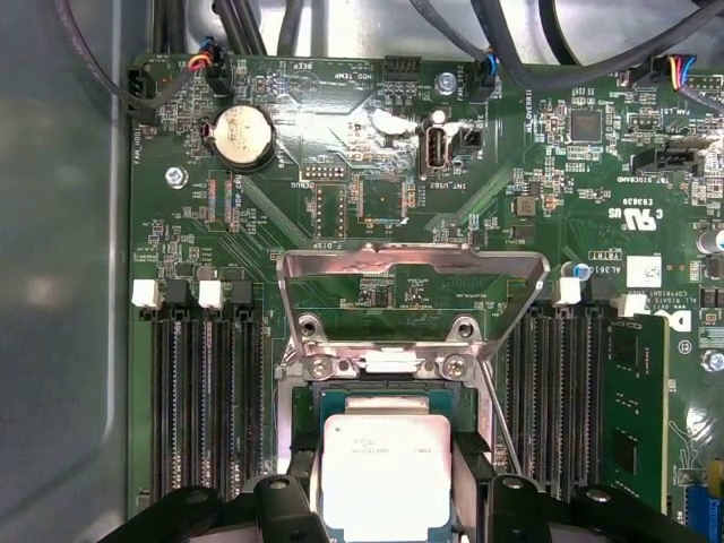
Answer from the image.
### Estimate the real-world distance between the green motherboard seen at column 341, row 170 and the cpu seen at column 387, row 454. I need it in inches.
3.9 inches.

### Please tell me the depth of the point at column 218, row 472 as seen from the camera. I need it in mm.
157 millimeters.

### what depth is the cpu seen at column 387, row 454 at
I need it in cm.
14.6 centimeters.

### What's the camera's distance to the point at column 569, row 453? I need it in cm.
16.0 centimeters.

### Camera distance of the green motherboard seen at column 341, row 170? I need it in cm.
16.0 centimeters.

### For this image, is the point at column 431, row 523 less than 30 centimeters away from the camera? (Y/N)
Y.

